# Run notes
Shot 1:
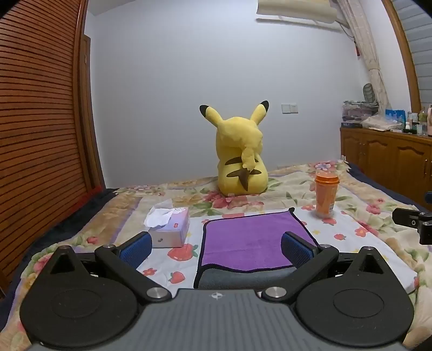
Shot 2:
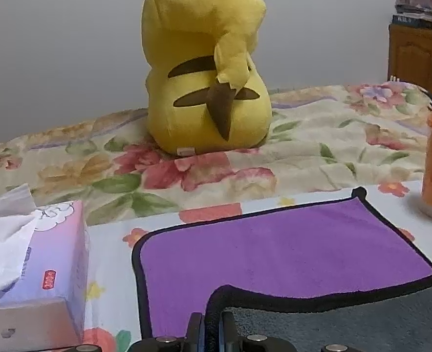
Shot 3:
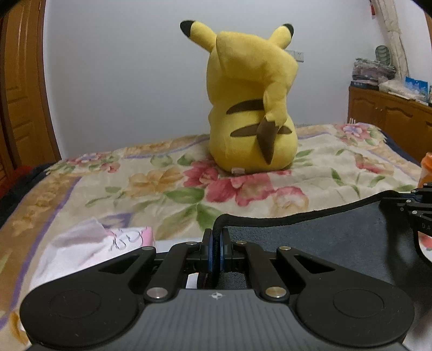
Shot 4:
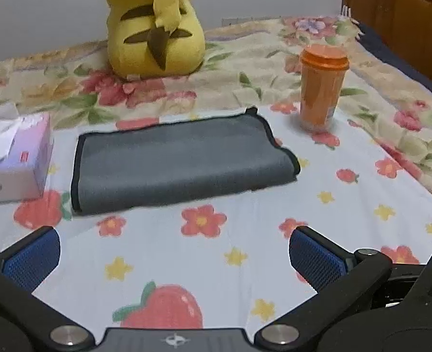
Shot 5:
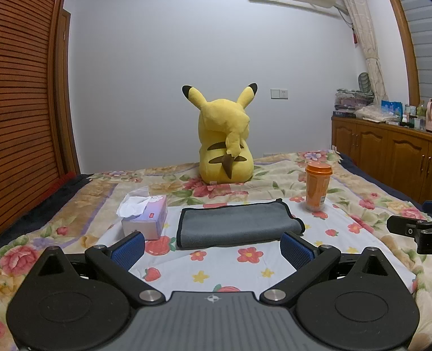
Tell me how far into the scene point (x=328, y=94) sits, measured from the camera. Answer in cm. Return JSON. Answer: {"answer_cm": 178.8}
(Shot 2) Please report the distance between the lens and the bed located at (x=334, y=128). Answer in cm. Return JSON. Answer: {"answer_cm": 75.7}
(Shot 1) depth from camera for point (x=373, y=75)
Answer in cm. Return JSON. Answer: {"answer_cm": 125.9}
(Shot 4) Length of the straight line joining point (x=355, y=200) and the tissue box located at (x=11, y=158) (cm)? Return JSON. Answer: {"answer_cm": 45.6}
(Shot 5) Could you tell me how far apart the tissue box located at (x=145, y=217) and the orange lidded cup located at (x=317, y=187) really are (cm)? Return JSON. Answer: {"answer_cm": 46.3}
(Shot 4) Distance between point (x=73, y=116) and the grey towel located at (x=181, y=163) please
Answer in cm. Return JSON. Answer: {"answer_cm": 31.0}
